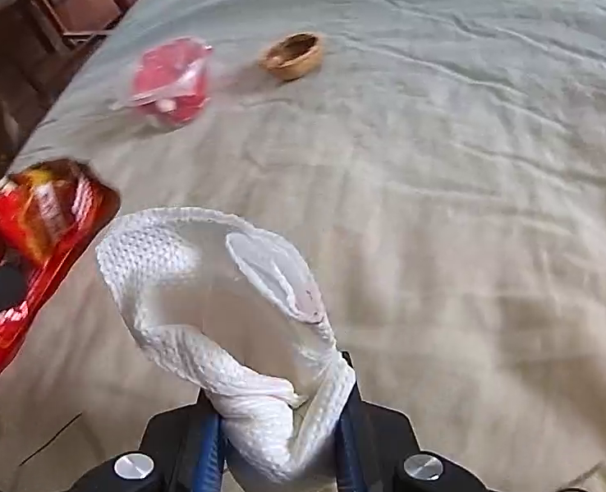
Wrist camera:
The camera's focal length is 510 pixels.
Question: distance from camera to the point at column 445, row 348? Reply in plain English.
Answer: The point at column 445, row 348 appears at a camera distance of 14.9 cm.

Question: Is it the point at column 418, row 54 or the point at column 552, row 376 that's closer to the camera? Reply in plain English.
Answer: Of the two, the point at column 418, row 54 and the point at column 552, row 376, the one nearest the camera is the point at column 552, row 376.

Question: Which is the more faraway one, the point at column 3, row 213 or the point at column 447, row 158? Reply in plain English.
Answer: Between the point at column 3, row 213 and the point at column 447, row 158, the greater distance from the camera belongs to the point at column 447, row 158.

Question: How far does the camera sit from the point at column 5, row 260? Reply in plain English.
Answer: From the viewpoint of this photo, the point at column 5, row 260 is 16.7 cm away.

